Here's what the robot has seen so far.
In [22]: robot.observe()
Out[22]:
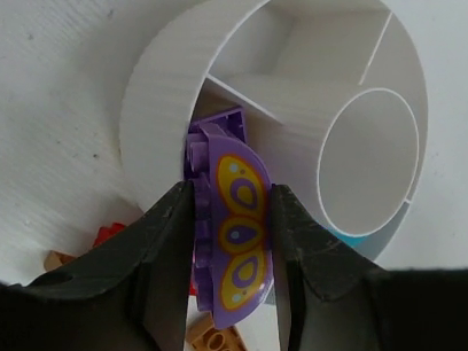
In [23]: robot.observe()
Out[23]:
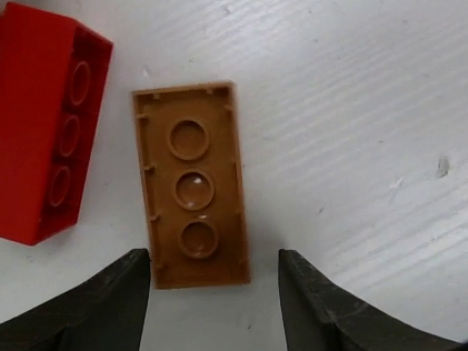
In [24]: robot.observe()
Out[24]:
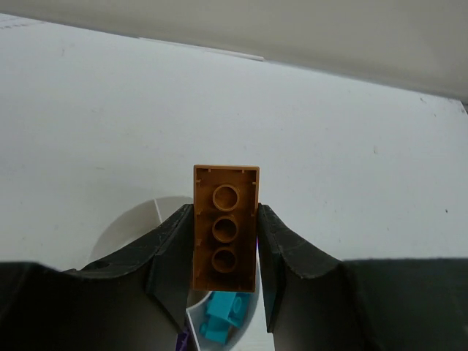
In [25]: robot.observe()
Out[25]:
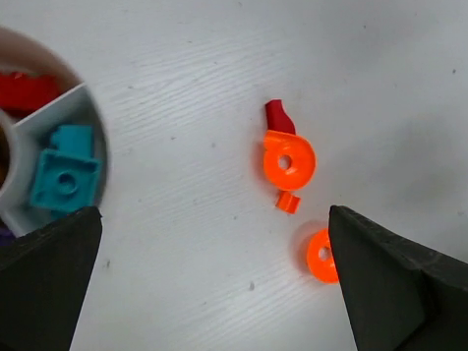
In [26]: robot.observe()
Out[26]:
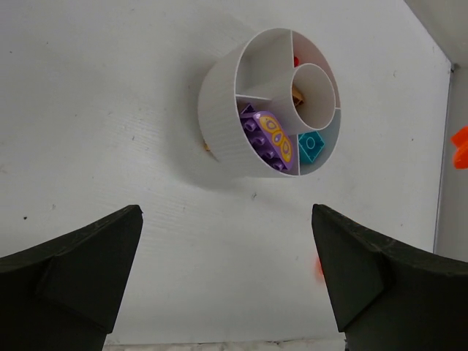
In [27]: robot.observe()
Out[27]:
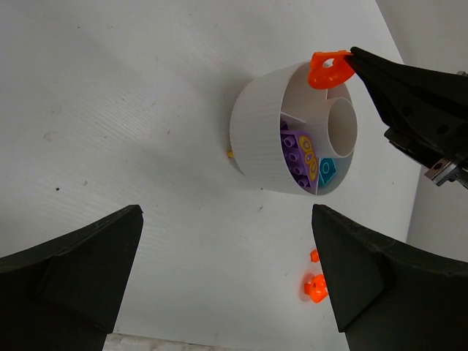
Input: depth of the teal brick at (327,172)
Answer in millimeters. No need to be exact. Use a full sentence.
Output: Along the camera's viewing axis, the teal brick at (327,172) is 344 millimeters out.
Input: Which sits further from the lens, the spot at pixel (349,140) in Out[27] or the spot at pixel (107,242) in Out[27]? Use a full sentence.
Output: Checking the spot at pixel (107,242) in Out[27] against the spot at pixel (349,140) in Out[27], the farther from the camera turns out to be the spot at pixel (349,140) in Out[27].
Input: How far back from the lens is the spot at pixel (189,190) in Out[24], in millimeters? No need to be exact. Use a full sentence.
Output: The spot at pixel (189,190) in Out[24] has a depth from the camera of 383 millimeters.
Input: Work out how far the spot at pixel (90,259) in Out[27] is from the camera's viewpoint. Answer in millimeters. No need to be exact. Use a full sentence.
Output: The spot at pixel (90,259) in Out[27] sits 100 millimeters from the camera.
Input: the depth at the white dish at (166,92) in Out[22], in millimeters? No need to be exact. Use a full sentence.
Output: The distance from the camera to the white dish at (166,92) in Out[22] is 173 millimeters.
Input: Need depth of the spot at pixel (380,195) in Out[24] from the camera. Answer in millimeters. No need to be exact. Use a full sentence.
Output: Looking through the camera, the spot at pixel (380,195) in Out[24] is about 451 millimeters away.
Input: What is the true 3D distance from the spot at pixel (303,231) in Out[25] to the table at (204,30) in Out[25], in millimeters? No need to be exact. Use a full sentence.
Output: The distance of the spot at pixel (303,231) in Out[25] from the table at (204,30) in Out[25] is about 196 millimeters.
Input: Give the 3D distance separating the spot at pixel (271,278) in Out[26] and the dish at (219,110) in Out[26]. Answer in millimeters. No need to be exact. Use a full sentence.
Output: The real-world distance between the spot at pixel (271,278) in Out[26] and the dish at (219,110) in Out[26] is approximately 242 millimeters.
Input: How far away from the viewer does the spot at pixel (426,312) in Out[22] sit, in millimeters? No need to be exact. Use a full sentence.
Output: The estimated depth of the spot at pixel (426,312) in Out[22] from the camera is 32 millimeters.
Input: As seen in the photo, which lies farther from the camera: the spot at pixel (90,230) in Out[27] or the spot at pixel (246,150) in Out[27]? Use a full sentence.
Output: Comparing the spot at pixel (246,150) in Out[27] and the spot at pixel (90,230) in Out[27], the more distant object is the spot at pixel (246,150) in Out[27].
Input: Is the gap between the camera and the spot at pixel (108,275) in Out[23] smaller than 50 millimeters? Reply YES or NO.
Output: NO
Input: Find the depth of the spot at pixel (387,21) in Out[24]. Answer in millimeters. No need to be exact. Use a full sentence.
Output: The photo places the spot at pixel (387,21) in Out[24] at a depth of 514 millimeters.
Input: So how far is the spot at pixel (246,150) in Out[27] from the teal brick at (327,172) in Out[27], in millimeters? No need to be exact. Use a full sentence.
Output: In the real scene, the spot at pixel (246,150) in Out[27] and the teal brick at (327,172) in Out[27] are separated by 108 millimeters, point to point.
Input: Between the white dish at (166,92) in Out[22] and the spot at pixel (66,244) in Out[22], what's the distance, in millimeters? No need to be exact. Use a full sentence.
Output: distance from the white dish at (166,92) in Out[22] to the spot at pixel (66,244) in Out[22] is roughly 114 millimeters
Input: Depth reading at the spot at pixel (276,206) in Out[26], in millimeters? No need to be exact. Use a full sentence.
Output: Looking through the camera, the spot at pixel (276,206) in Out[26] is about 391 millimeters away.
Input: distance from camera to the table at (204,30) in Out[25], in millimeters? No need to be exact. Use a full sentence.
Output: The scene depth at the table at (204,30) in Out[25] is 328 millimeters.
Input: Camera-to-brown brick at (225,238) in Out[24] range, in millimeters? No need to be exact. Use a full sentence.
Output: The brown brick at (225,238) in Out[24] lies at roughly 138 millimeters from the camera.
